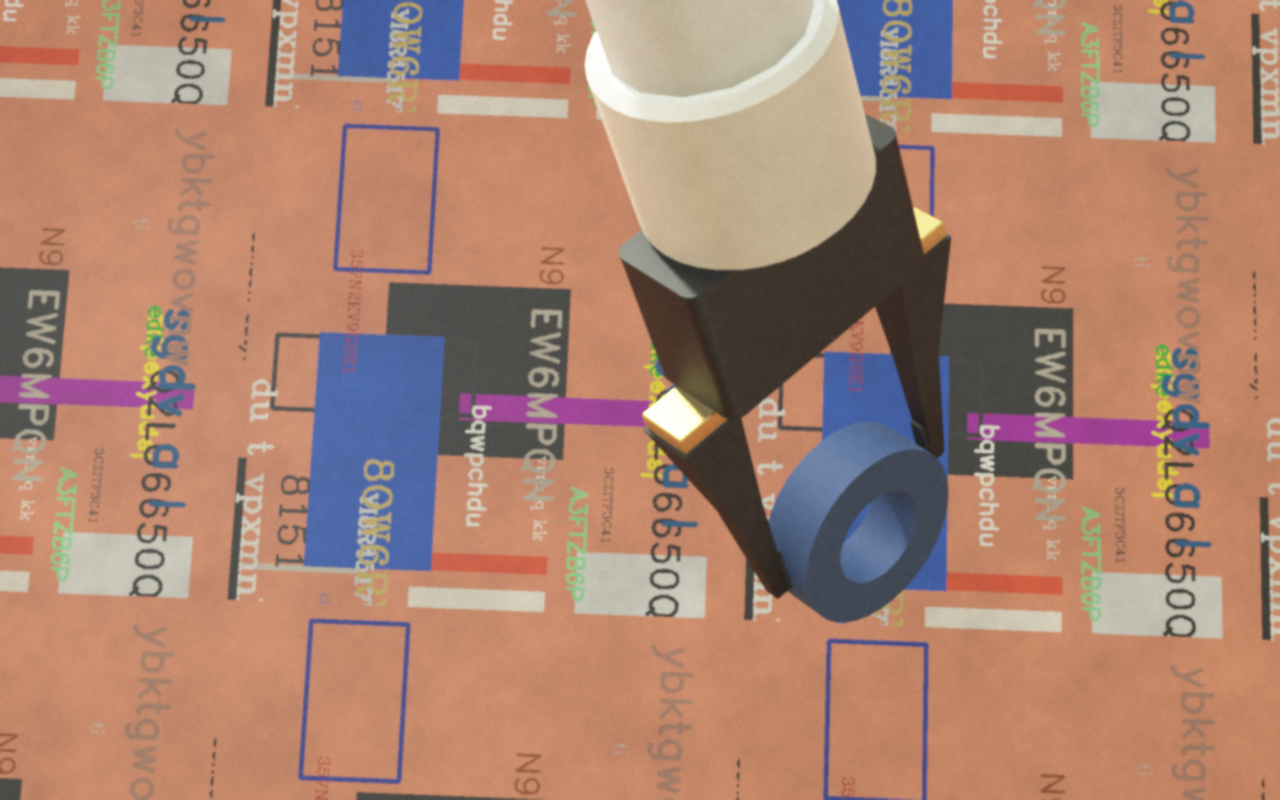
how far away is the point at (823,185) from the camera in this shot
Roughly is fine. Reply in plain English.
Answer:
21 inches.
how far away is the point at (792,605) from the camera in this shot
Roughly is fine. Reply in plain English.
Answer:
60 inches.
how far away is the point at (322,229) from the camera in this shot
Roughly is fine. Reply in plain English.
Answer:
62 inches.
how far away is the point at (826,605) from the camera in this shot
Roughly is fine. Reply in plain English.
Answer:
26 inches.
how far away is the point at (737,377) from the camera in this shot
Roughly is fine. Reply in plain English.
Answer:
22 inches.
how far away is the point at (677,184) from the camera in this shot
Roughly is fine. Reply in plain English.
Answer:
21 inches.
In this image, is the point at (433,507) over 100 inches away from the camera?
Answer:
no
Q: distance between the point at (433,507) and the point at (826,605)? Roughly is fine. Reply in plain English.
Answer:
36 inches
